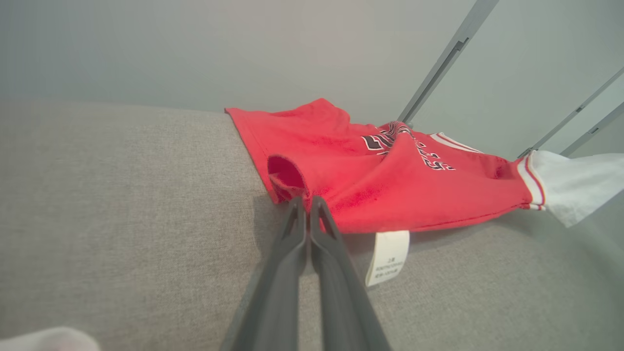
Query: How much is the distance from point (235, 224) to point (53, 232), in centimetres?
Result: Just about 9.7 centimetres.
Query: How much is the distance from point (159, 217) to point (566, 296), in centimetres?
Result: Just about 41.2 centimetres.
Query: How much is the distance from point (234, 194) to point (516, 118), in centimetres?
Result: Just about 118.1 centimetres.
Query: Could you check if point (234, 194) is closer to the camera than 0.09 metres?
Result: No.
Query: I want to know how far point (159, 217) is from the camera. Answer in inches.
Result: The camera is 6.0 inches from point (159, 217).
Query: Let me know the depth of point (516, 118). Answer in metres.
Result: Point (516, 118) sits about 0.934 metres away.
